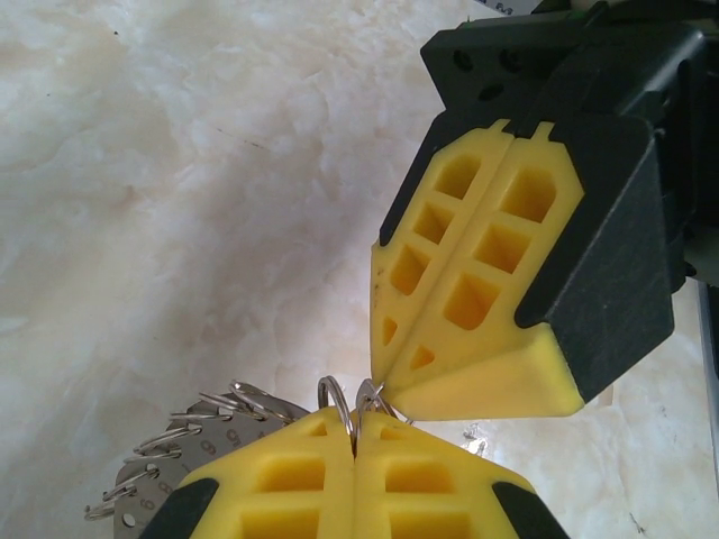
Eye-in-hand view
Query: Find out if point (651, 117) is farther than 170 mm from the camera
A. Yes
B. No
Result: B
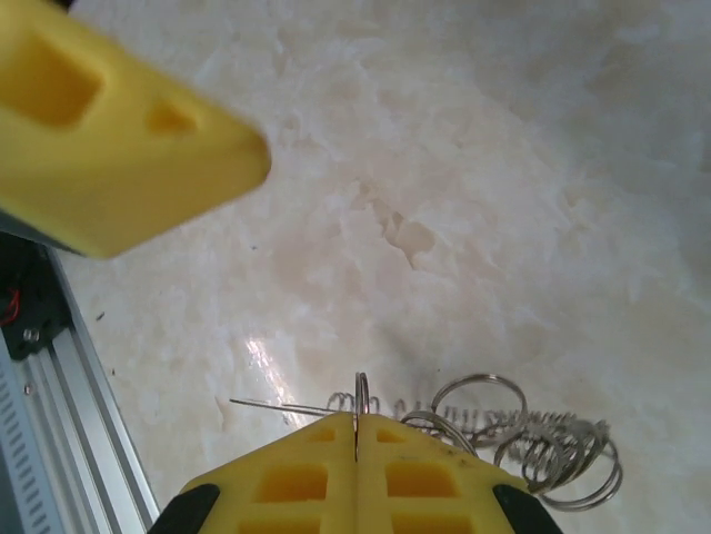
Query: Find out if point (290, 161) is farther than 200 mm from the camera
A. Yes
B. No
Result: A
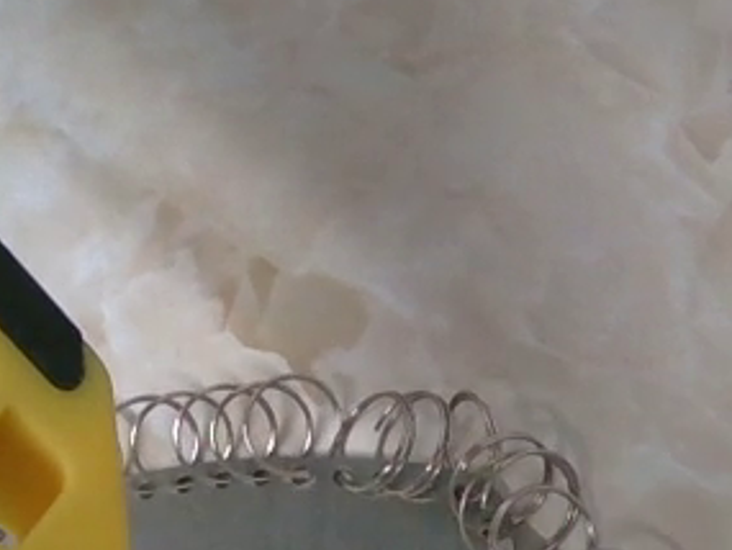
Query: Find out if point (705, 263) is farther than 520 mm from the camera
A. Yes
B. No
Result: B
